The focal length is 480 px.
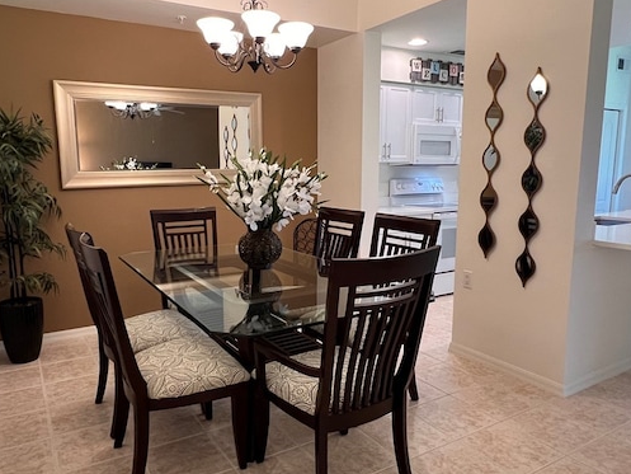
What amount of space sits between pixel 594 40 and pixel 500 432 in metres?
2.03

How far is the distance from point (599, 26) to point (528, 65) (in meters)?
0.37

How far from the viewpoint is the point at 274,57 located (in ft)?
8.59

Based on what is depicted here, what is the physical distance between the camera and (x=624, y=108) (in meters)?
5.99

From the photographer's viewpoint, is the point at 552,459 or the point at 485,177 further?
the point at 485,177

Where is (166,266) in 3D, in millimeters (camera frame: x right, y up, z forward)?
(-893, -175, 2794)

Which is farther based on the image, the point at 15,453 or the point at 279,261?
the point at 279,261

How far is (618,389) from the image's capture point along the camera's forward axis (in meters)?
2.94

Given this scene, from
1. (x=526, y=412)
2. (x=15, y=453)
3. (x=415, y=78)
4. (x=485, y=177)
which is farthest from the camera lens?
(x=415, y=78)

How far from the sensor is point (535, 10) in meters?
2.73

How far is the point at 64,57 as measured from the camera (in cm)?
333

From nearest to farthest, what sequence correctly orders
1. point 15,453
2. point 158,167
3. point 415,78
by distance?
point 15,453 → point 158,167 → point 415,78

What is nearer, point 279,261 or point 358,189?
point 279,261

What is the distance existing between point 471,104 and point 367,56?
1.23 metres

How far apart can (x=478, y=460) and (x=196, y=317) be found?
141 cm

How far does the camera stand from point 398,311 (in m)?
1.72

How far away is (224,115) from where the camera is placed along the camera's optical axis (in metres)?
4.07

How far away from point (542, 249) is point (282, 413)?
174 centimetres

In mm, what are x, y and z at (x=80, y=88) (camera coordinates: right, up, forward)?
(-1736, 1097, 3385)

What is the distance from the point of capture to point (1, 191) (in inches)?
113

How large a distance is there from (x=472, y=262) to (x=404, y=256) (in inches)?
71.1

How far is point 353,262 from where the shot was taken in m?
1.52

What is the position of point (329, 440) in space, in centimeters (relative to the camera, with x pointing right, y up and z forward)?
(6, -97, 230)
